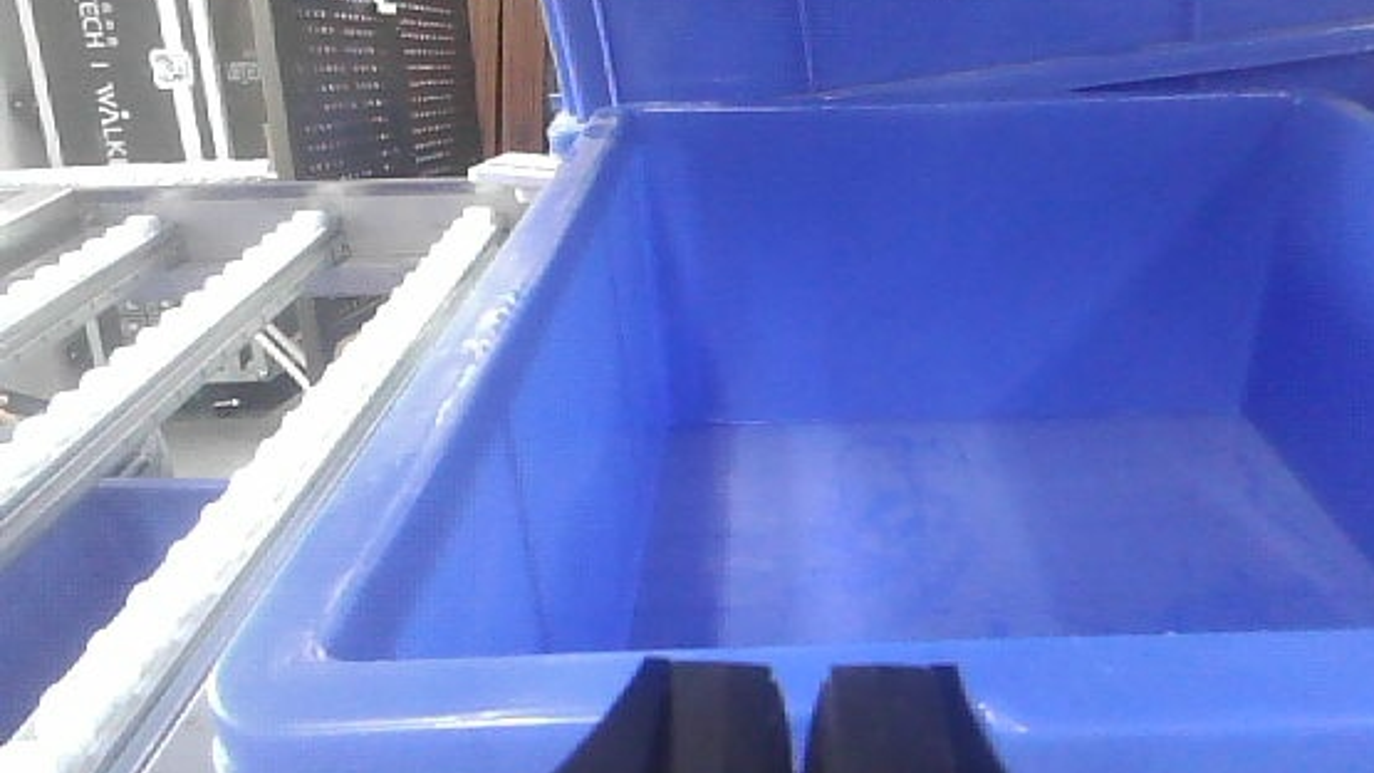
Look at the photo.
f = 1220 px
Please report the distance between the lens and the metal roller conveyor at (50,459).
Estimated at 66.2 cm.
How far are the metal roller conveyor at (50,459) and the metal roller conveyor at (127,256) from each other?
~38.4 cm
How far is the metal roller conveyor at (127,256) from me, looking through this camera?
Maybe 98.7 cm.
